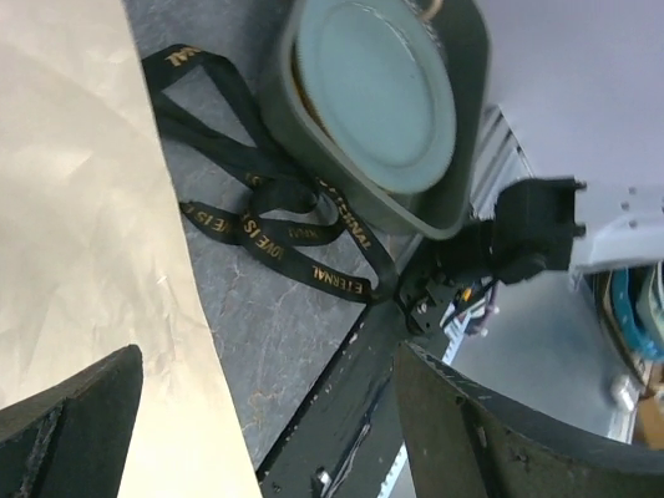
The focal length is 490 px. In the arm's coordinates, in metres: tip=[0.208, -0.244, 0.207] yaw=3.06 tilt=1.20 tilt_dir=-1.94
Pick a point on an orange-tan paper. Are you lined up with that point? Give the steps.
Orange-tan paper: pixel (29, 253)
Where the gripper would land if lowered straight down: (85, 380)
Error right in the picture ≈ -0.041 m
Error up in the picture ≈ 0.075 m
Picture right, in the arm's axes = (cos(yaw), sin(yaw)) = (cos(3.06), sin(3.06)) = (-0.997, 0.082)
Picture up, in the arm's axes = (-sin(yaw), cos(yaw)) = (-0.082, -0.997)
Move = error right × picture right + error up × picture up = -0.041 × (-0.997, 0.082) + 0.075 × (-0.082, -0.997) = (0.035, -0.078) m
New position = tip + move = (0.208, -0.244) + (0.035, -0.078) = (0.243, -0.322) m
Distance to move = √(0.035² + (-0.078)²) = 0.085 m
Lined up (within 0.02 m)? 0.085 ≥ 0.02, so no
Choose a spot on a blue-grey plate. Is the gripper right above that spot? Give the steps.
Blue-grey plate: pixel (371, 66)
Where the gripper would land if lowered straight down: (85, 380)
Error right in the picture ≈ 0.241 m
Error up in the picture ≈ 0.311 m
Picture right, in the arm's axes = (cos(yaw), sin(yaw)) = (cos(3.06), sin(3.06)) = (-0.997, 0.082)
Picture up, in the arm's axes = (-sin(yaw), cos(yaw)) = (-0.082, -0.997)
Move = error right × picture right + error up × picture up = 0.241 × (-0.997, 0.082) + 0.311 × (-0.082, -0.997) = (-0.266, -0.290) m
New position = tip + move = (0.208, -0.244) + (-0.266, -0.290) = (-0.058, -0.534) m
Distance to move = √((-0.266)² + (-0.290)²) = 0.394 m
Lined up (within 0.02 m)? 0.394 ≥ 0.02, so no
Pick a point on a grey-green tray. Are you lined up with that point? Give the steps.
Grey-green tray: pixel (435, 213)
Where the gripper would land if lowered straight down: (85, 380)
Error right in the picture ≈ 0.330 m
Error up in the picture ≈ 0.176 m
Picture right, in the arm's axes = (cos(yaw), sin(yaw)) = (cos(3.06), sin(3.06)) = (-0.997, 0.082)
Picture up, in the arm's axes = (-sin(yaw), cos(yaw)) = (-0.082, -0.997)
Move = error right × picture right + error up × picture up = 0.330 × (-0.997, 0.082) + 0.176 × (-0.082, -0.997) = (-0.343, -0.148) m
New position = tip + move = (0.208, -0.244) + (-0.343, -0.148) = (-0.135, -0.392) m
Distance to move = √((-0.343)² + (-0.148)²) = 0.374 m
Lined up (within 0.02 m)? 0.374 ≥ 0.02, so no
